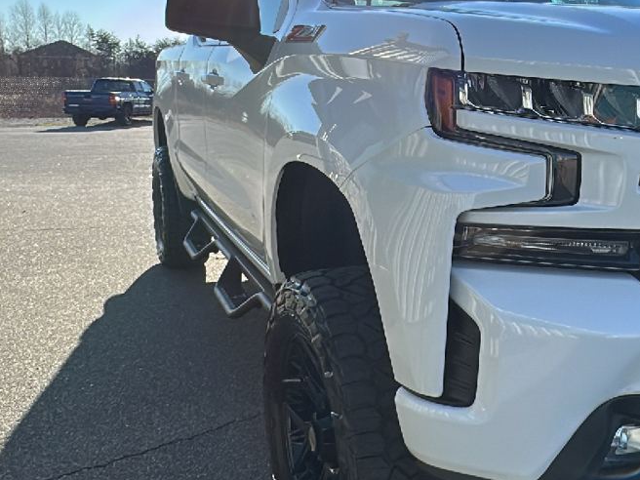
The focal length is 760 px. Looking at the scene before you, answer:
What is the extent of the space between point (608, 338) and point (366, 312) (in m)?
0.63

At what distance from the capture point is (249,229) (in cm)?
291

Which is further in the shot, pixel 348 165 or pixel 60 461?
pixel 60 461

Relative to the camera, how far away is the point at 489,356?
1.33m

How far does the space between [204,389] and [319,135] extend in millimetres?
1807

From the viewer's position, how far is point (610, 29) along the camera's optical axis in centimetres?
141

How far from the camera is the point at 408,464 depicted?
1618 millimetres

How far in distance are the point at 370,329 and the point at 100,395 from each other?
6.72 feet

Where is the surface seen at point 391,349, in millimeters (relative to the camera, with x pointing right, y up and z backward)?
(151, -223, -1559)

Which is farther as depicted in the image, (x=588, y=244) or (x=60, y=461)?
(x=60, y=461)

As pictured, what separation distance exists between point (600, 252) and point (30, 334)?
141 inches

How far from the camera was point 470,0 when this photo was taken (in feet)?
7.58

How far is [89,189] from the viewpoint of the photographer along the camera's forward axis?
32.6 ft

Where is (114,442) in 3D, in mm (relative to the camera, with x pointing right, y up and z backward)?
(-706, -727, -3009)

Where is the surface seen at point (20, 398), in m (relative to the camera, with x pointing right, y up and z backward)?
(-1.17, -0.64, -3.48)

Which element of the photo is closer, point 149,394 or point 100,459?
point 100,459

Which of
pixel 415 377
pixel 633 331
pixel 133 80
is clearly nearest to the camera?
pixel 633 331

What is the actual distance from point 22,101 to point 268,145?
37829 mm

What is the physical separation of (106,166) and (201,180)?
9.35m

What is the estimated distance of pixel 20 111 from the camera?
36.6 m

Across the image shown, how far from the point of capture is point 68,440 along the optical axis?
3050mm

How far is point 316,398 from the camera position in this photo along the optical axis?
6.49 feet

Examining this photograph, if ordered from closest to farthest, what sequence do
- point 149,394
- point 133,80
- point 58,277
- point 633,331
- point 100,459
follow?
point 633,331 < point 100,459 < point 149,394 < point 58,277 < point 133,80
